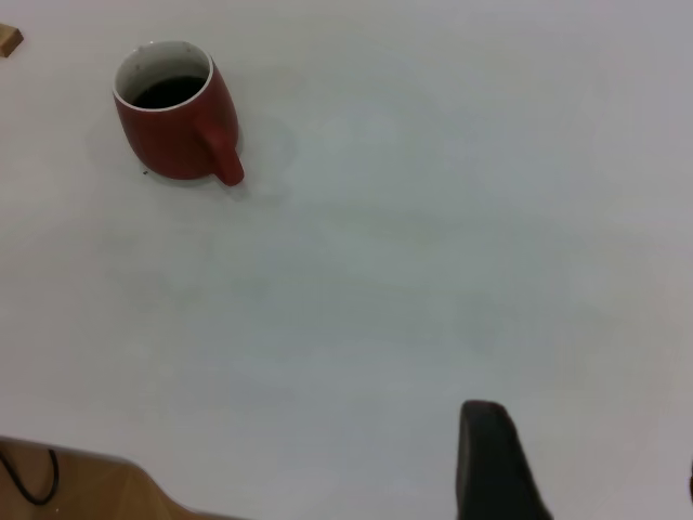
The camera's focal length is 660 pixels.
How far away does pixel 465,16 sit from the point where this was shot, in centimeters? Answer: 68.9 cm
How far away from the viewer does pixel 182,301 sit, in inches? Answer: 21.0 in
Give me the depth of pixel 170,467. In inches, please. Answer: 18.4 in
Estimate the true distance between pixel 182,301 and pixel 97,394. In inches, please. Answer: 3.7 in
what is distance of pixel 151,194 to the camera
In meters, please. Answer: 0.586 m
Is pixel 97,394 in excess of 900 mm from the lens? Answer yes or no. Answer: no
